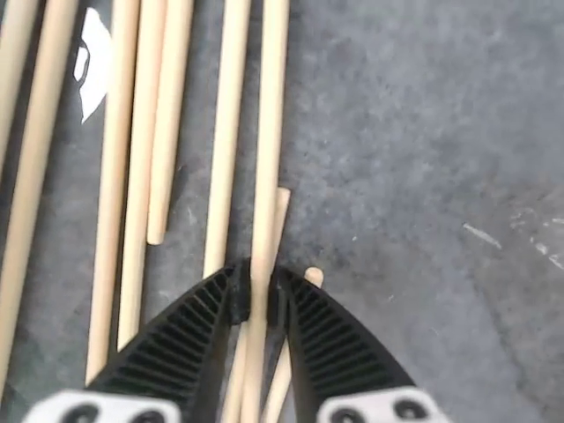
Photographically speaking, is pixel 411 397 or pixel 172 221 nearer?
pixel 411 397

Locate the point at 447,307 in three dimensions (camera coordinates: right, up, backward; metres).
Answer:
(0.053, -0.032, -0.135)

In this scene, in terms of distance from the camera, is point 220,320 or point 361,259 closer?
point 220,320

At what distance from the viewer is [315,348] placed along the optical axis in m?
0.095

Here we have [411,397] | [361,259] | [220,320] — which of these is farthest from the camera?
[361,259]

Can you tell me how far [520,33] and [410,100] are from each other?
0.108 feet

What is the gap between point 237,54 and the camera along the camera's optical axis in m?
0.108

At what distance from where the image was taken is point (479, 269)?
0.130m

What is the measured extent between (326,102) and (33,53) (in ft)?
0.279

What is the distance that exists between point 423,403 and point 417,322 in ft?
0.208

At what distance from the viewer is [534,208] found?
0.123 m

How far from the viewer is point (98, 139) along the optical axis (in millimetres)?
121

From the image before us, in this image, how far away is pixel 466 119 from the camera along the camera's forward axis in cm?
11.5

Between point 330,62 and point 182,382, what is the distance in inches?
3.50

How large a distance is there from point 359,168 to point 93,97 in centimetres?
8.1

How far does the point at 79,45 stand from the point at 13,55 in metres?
0.017

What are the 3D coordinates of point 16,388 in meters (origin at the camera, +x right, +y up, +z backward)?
(-0.103, -0.067, -0.149)

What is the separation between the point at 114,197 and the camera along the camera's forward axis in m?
0.123

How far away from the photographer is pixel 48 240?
0.131m

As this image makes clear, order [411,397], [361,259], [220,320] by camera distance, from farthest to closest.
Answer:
[361,259]
[220,320]
[411,397]

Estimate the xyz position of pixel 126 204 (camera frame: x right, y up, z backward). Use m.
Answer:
(-0.052, 0.003, -0.127)

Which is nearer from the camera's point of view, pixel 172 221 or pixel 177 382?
pixel 177 382

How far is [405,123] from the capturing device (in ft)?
0.380
